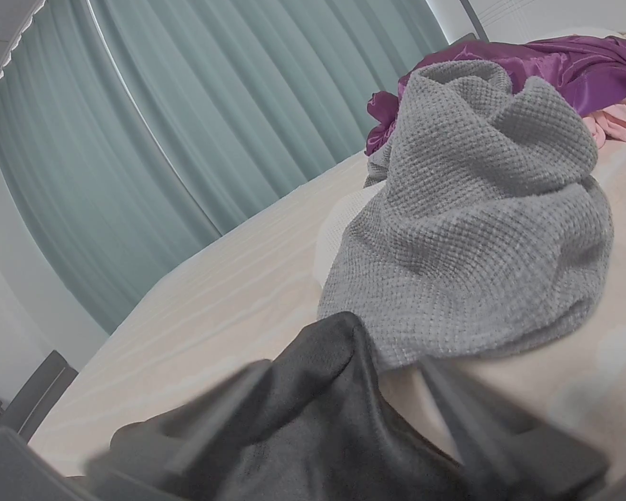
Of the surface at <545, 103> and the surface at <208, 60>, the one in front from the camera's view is the surface at <545, 103>.
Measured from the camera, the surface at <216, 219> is 142.3 centimeters away.
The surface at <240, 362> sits 19.9 centimeters from the camera.
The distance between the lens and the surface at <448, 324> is 7.4 centimeters.
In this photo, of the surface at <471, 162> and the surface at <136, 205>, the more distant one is the surface at <136, 205>.
